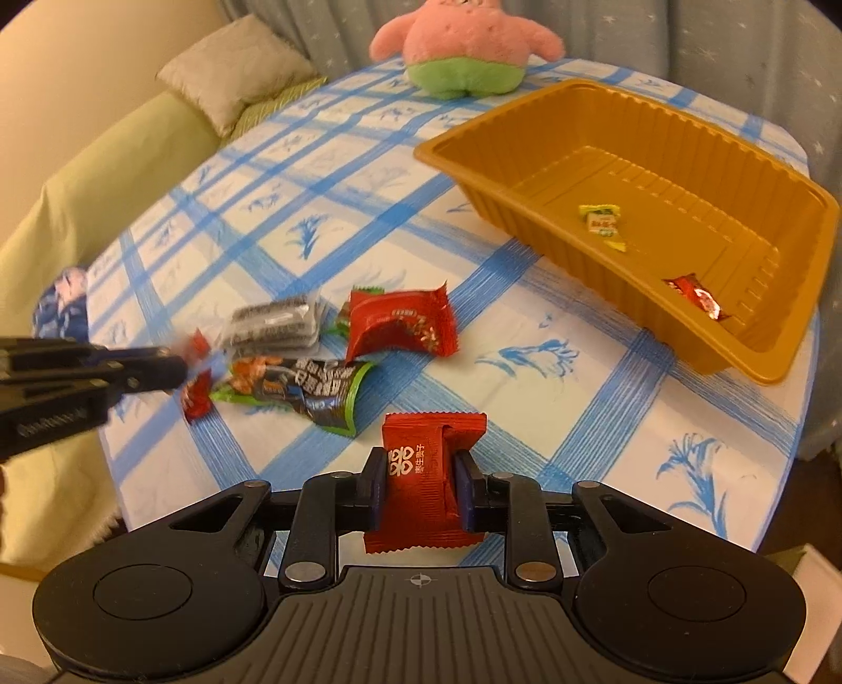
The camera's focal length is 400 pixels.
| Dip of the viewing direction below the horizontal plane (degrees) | 53 |
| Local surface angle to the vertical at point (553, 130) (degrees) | 17 |
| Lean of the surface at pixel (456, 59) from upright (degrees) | 3 |
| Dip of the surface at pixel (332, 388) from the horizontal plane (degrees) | 19 |
